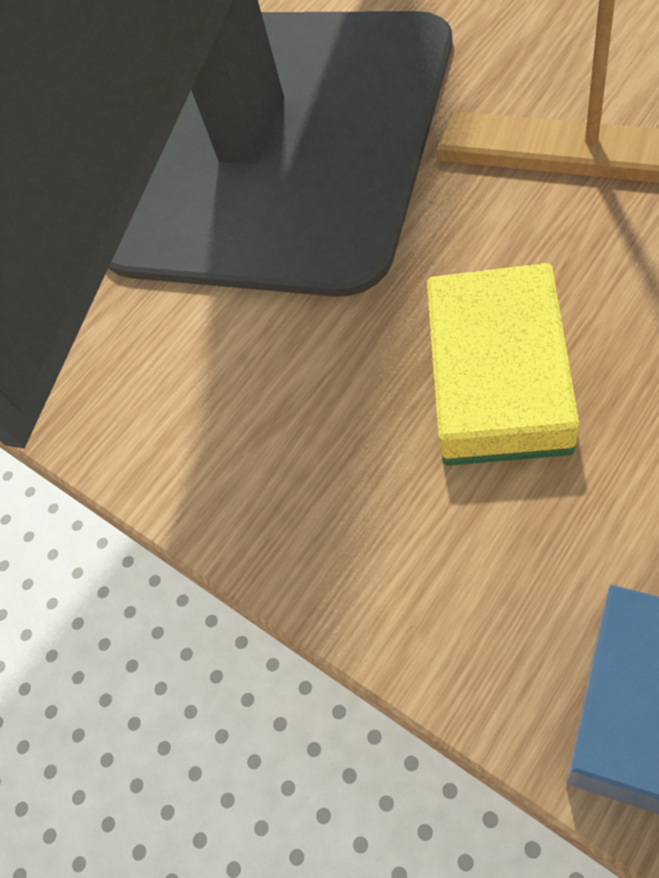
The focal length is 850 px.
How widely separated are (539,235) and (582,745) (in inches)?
10.16

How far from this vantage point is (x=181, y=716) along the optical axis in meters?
1.038

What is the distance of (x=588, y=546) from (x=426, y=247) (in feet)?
0.597

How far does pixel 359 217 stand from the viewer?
0.450 m

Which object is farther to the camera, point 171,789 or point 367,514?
point 171,789

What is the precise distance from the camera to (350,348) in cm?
42.2

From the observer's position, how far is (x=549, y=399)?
357mm

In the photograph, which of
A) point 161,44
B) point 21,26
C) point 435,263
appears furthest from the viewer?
point 435,263

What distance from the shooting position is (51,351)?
0.304 m

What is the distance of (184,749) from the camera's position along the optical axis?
1.018 m

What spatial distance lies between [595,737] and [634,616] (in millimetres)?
45

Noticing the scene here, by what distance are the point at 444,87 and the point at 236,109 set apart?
0.434 ft

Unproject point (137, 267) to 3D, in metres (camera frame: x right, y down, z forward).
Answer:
(-0.105, -0.094, 0.462)

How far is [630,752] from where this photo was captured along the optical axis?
280 mm

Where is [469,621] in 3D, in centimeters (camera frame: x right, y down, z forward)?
(5.7, 7.4, 34.5)

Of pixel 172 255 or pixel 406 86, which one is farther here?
pixel 406 86

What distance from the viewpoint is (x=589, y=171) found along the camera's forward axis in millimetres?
444
